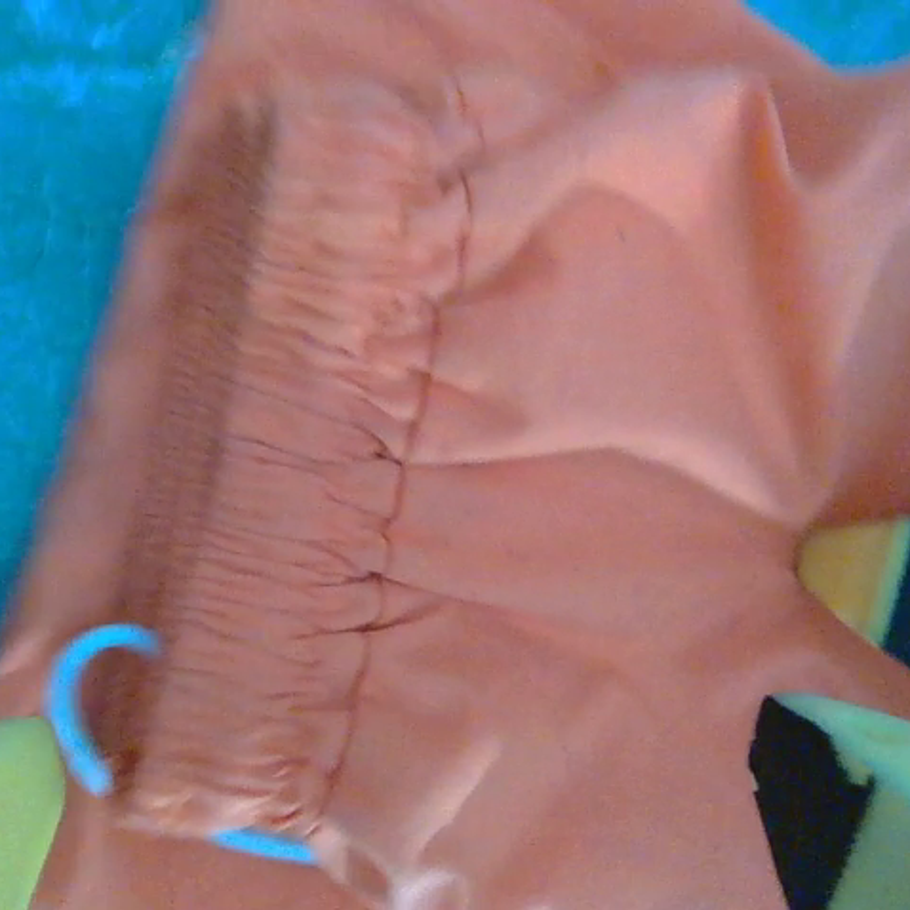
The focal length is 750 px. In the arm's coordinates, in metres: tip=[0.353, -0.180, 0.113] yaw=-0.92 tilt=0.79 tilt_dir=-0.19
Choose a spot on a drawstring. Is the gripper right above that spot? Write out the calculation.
Drawstring: pixel (86, 762)
Where the gripper would land: (195, 645)
Error right in the image: about -0.017 m
Error up in the image: about -0.024 m
Image right, in the arm's axes = (cos(yaw), sin(yaw)) = (cos(-0.92), sin(-0.92)) = (0.606, -0.796)
Image up, in the arm's axes = (-sin(yaw), cos(yaw)) = (0.796, 0.606)
Move = error right * image right + error up * image up = -0.017 * (0.606, -0.796) + (-0.024) * (0.796, 0.606) = (-0.029, -0.001) m
New position = tip + move = (0.353, -0.180) + (-0.029, -0.001) = (0.324, -0.181) m
Distance to move = sqrt((-0.029)^2 + (-0.001)^2) = 0.029 m
Lined up (within 0.02 m)? 0.029 >= 0.02, so no
